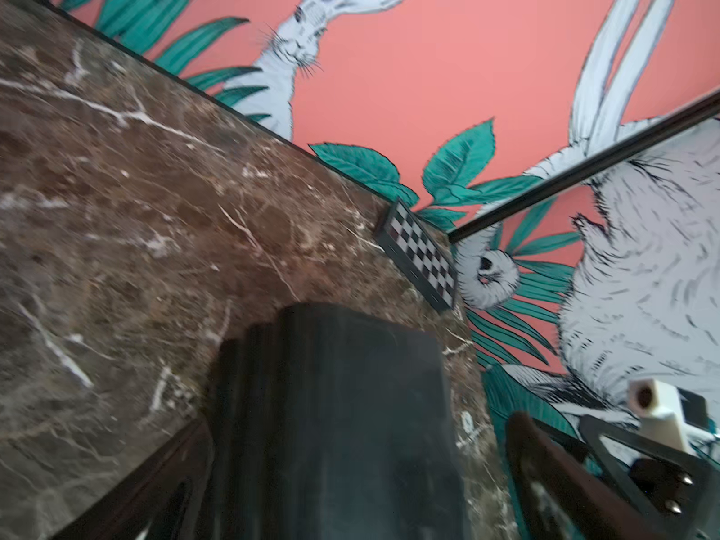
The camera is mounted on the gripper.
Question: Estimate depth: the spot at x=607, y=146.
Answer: 699mm

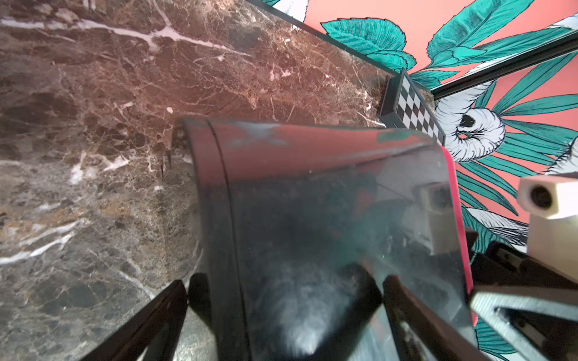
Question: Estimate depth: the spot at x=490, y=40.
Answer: 492mm

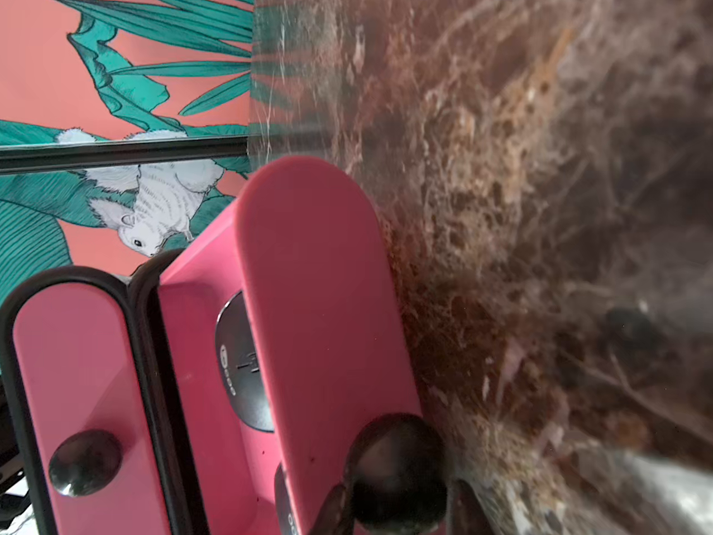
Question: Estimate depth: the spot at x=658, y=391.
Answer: 58mm

